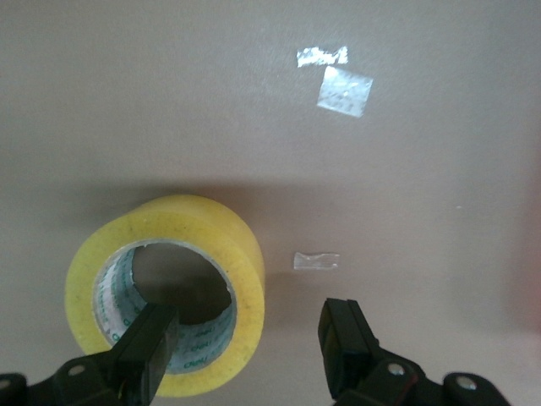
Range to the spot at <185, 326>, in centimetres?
22.7 cm

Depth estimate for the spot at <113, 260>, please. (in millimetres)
172 mm

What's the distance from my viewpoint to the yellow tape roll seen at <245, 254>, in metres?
0.173 m

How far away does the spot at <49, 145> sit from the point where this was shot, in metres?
0.203 m

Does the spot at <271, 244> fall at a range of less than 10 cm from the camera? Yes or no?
no

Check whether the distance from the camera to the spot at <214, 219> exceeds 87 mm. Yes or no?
yes

